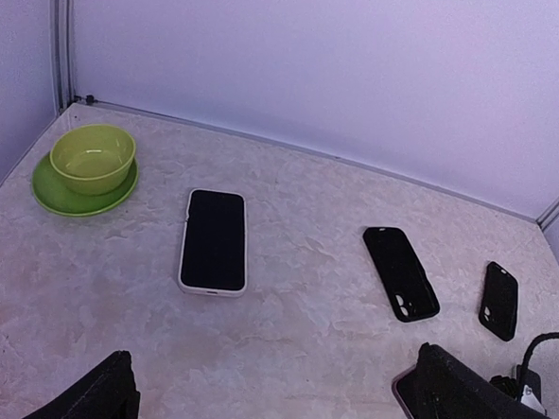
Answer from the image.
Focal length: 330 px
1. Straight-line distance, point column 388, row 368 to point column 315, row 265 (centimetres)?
15.7 centimetres
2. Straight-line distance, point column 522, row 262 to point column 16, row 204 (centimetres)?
88.2 centimetres
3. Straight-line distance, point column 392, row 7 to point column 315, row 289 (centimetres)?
42.8 centimetres
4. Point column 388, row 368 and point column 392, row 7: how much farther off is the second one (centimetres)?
8.7 centimetres
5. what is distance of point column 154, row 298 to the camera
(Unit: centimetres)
32.6 centimetres
